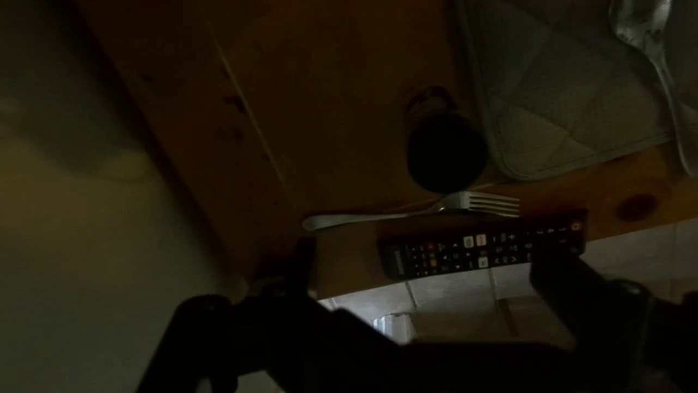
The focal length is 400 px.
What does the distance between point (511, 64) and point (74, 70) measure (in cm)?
31.2

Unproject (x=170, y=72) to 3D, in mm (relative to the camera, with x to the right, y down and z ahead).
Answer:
(-132, -92, 298)

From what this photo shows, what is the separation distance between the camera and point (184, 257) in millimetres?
377

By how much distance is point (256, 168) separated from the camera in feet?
1.10

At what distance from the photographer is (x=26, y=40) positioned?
0.27 m

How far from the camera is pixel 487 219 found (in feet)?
1.10

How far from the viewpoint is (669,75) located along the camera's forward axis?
0.26 m

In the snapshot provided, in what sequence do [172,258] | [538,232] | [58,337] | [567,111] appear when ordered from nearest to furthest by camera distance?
[58,337], [567,111], [538,232], [172,258]

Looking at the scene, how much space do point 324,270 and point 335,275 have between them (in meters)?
0.01

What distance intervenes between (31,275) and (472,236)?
304 mm

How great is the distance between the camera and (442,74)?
284 millimetres

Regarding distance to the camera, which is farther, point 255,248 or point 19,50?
point 255,248

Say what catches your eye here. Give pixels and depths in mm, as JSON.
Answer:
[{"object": "spoon", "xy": [650, 46], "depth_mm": 254}, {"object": "black remote", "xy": [485, 248], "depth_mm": 329}, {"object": "fork", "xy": [376, 216], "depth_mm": 346}, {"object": "spice", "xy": [448, 150], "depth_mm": 208}, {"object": "grey mat", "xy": [561, 104], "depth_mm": 282}]

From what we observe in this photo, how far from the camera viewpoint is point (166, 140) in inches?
12.85

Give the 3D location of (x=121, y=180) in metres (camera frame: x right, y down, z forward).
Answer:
(-0.183, -0.013, 0.323)

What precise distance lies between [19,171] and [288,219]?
0.619ft

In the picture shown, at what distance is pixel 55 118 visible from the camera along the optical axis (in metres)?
0.28

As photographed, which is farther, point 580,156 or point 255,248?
point 255,248
